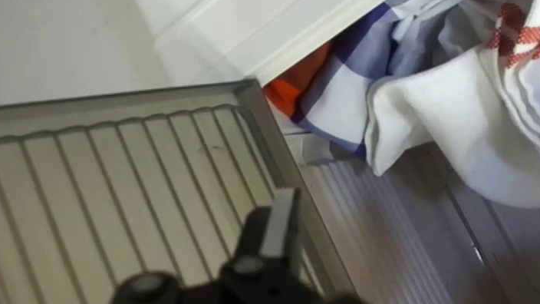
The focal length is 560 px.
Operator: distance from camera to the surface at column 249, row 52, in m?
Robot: Around 0.270 m.
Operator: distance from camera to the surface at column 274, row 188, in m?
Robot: Around 0.258 m.
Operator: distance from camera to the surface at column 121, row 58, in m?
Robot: Around 0.757 m.
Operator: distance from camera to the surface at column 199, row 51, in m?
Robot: Around 0.285 m.
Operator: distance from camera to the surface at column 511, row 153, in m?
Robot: Around 0.289 m.
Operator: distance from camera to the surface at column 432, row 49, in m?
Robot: Around 0.312 m.
